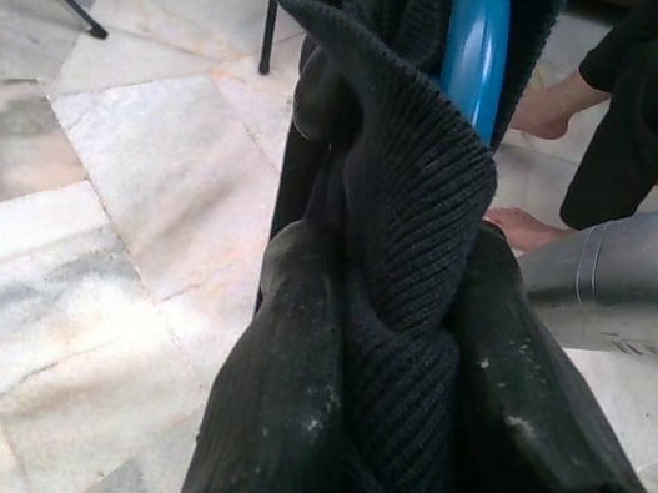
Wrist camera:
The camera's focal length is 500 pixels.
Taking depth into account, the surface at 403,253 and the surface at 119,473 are 80.2 cm apart.
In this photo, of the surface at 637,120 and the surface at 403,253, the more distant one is the surface at 637,120.
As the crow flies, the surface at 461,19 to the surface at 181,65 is 113.7 cm.
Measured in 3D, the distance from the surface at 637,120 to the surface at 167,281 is 77.4 cm.
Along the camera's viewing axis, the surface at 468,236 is 6.1 cm out.
